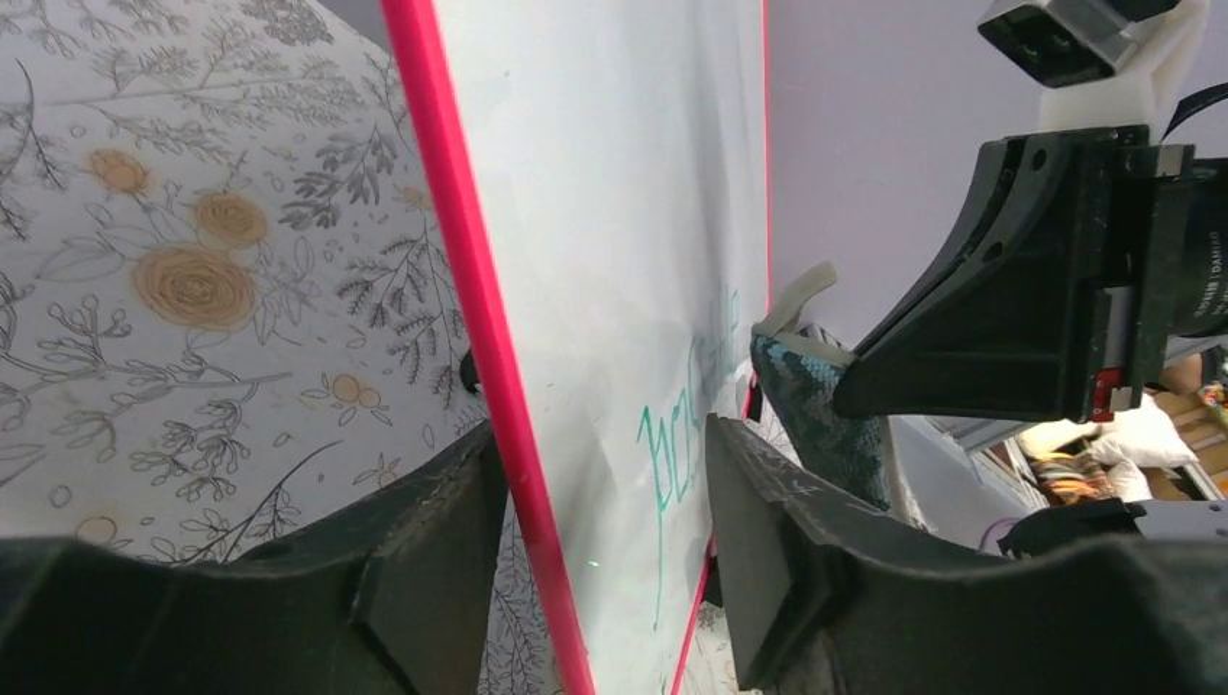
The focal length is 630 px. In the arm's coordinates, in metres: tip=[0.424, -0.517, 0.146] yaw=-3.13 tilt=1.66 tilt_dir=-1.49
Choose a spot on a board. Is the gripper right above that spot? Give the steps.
Board: at (590, 104)
Where the gripper would land: (603, 436)
Error right in the image ≈ -0.043 m
Error up in the image ≈ 0.037 m
Image right, in the arm's axes = (cos(yaw), sin(yaw)) = (cos(-3.13), sin(-3.13)) = (-1.000, -0.012)
Image up, in the arm's axes = (-sin(yaw), cos(yaw)) = (0.012, -1.000)
Move = error right × image right + error up × image up = -0.043 × (-1.000, -0.012) + 0.037 × (0.012, -1.000) = (0.043, -0.036) m
New position = tip + move = (0.424, -0.517) + (0.043, -0.036) = (0.467, -0.553) m
Distance to move = √(0.043² + (-0.036)²) = 0.056 m
Lined up (within 0.02 m)? 0.056 ≥ 0.02, so no
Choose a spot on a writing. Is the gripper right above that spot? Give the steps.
Writing: at (671, 426)
Where the gripper would land: (603, 436)
Error right in the image ≈ 0.050 m
Error up in the image ≈ 0.046 m
Image right, in the arm's axes = (cos(yaw), sin(yaw)) = (cos(-3.13), sin(-3.13)) = (-1.000, -0.012)
Image up, in the arm's axes = (-sin(yaw), cos(yaw)) = (0.012, -1.000)
Move = error right × image right + error up × image up = 0.050 × (-1.000, -0.012) + 0.046 × (0.012, -1.000) = (-0.049, -0.047) m
New position = tip + move = (0.424, -0.517) + (-0.049, -0.047) = (0.375, -0.564) m
Distance to move = √((-0.049)² + (-0.047)²) = 0.068 m
Lined up (within 0.02 m)? 0.068 ≥ 0.02, so no
